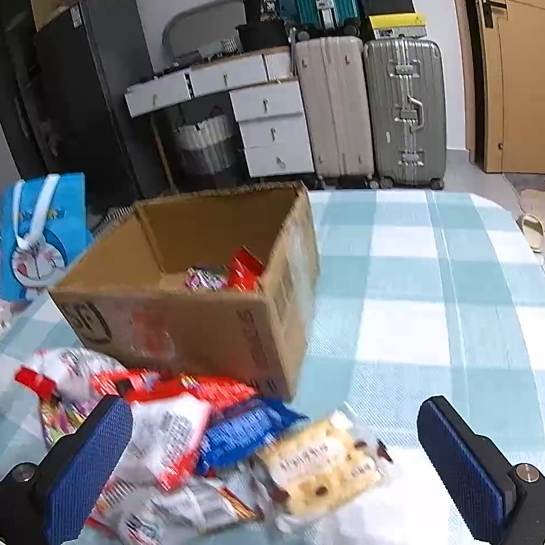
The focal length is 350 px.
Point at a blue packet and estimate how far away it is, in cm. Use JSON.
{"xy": [248, 431], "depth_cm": 21.0}
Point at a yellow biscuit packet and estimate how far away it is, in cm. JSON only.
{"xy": [315, 466], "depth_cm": 20.9}
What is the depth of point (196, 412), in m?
0.199
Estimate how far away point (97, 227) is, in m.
2.129
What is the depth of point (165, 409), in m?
0.196
